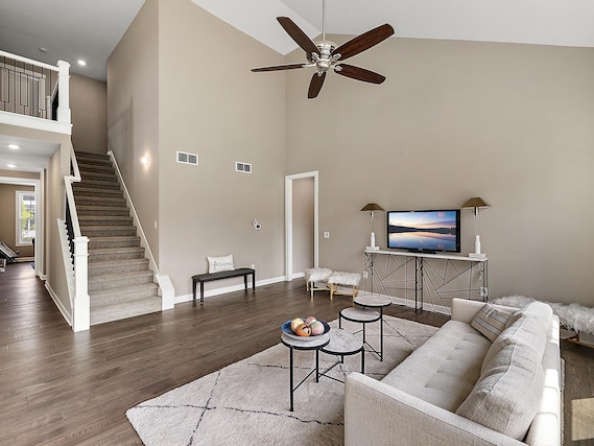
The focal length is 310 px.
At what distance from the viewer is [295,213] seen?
796 centimetres

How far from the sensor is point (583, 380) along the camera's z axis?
106 inches

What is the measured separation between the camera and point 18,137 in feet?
14.5

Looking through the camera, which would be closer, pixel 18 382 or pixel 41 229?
pixel 18 382

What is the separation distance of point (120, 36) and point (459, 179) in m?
7.52

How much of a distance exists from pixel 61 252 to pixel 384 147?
18.0 feet

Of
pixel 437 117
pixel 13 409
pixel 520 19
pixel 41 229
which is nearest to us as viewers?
pixel 13 409

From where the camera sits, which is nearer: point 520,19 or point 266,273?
point 520,19

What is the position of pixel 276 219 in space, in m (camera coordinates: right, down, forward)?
(-0.47, -0.07, 7.00)

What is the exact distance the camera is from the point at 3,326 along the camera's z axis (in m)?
4.10

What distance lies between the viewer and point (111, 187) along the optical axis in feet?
21.9

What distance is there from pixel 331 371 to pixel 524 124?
12.8 feet

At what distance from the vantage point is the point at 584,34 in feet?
10.8

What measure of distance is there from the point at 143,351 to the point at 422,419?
306cm

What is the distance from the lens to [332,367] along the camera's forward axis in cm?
289

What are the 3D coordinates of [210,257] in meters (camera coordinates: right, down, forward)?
(-1.63, 0.65, 5.77)

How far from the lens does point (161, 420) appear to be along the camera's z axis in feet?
7.15

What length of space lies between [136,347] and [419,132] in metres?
4.94

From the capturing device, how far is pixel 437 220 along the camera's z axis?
15.2ft

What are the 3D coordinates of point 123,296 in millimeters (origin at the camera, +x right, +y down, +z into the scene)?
(-2641, 1116, 4699)

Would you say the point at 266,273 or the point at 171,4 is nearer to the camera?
the point at 171,4

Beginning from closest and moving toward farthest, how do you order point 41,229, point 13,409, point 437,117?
point 13,409
point 437,117
point 41,229

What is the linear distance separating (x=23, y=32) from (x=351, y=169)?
764cm
